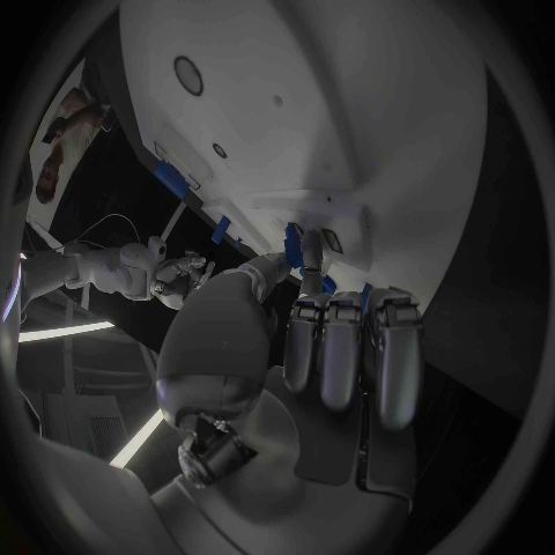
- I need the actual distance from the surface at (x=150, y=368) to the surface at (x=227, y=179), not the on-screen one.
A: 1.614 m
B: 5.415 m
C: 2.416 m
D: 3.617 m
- C
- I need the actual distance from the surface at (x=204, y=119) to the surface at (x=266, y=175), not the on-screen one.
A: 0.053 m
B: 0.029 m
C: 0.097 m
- A
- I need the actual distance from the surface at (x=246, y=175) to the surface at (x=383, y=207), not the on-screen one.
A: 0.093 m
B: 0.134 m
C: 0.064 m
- A
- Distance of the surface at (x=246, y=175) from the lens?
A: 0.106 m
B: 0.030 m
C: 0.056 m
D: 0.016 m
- A
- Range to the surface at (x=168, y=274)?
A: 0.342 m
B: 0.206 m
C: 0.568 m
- A
